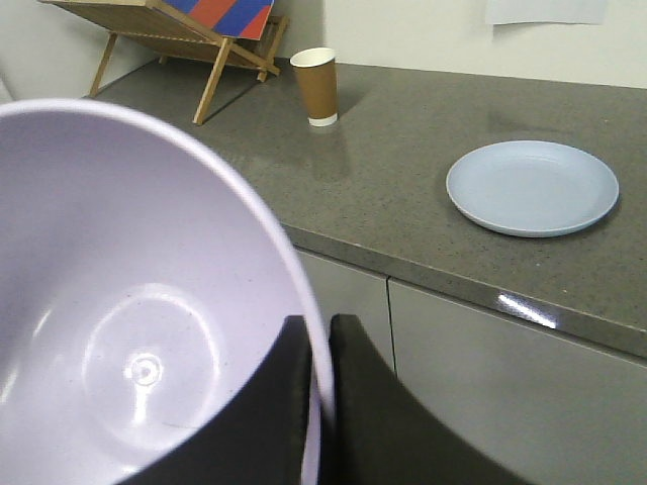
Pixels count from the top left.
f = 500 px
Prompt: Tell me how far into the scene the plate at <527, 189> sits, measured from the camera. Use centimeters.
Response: 75.1 cm.

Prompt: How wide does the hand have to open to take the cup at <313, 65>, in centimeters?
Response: 7.1 cm.

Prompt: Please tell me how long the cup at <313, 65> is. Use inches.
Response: 6.0 in.

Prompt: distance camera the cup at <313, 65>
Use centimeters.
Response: 93.9 cm.

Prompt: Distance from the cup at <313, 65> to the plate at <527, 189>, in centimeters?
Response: 44.9 cm.

